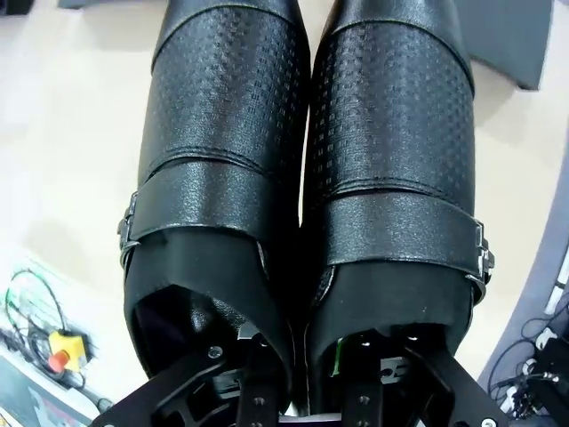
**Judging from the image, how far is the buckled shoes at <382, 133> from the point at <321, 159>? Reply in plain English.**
Best guess: 2.3 centimeters.

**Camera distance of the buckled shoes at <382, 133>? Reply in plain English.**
I'd estimate 9.8 centimeters.

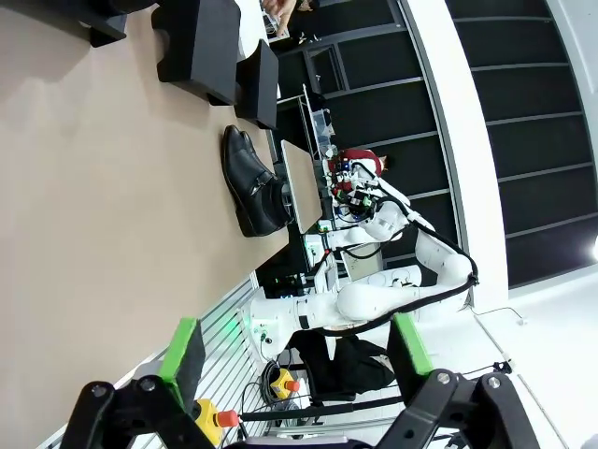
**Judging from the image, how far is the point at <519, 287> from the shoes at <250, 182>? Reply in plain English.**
Best guess: 478.3 centimeters.

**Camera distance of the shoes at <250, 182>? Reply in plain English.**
I'd estimate 75.4 centimeters.

